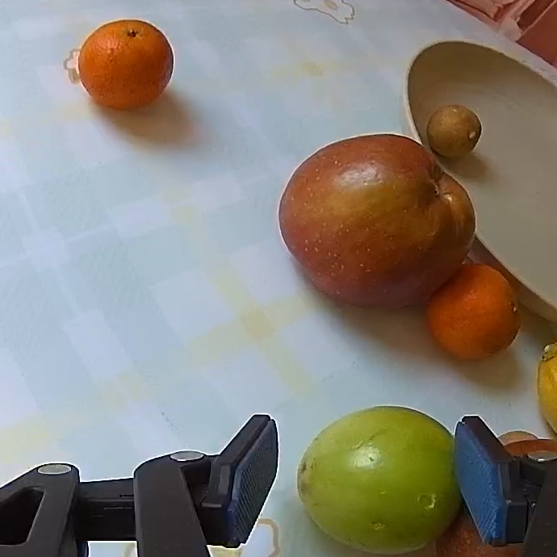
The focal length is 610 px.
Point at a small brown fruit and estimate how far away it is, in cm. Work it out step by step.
Position in the image: (453, 128)
Endpoints: (448, 104), (459, 157)
Apparent span = √((459 - 448)² + (157 - 104)²) = 54 px
True span ≈ 2.7 cm
Depth = focal length × true span / apparent span = 610 × 2.7 / 54 = 30.5 cm
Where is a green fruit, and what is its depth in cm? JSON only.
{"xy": [376, 475], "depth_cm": 15.4}
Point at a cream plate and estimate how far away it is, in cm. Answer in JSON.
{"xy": [542, 165], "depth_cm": 35.5}
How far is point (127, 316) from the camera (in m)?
0.19
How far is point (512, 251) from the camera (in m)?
0.30
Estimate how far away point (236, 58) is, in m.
0.27
